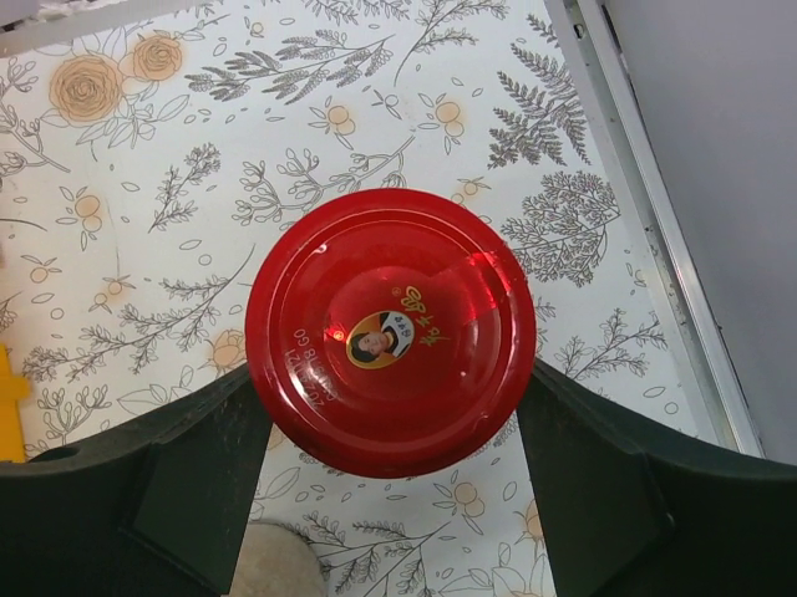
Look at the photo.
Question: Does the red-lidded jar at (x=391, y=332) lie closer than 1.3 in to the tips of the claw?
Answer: no

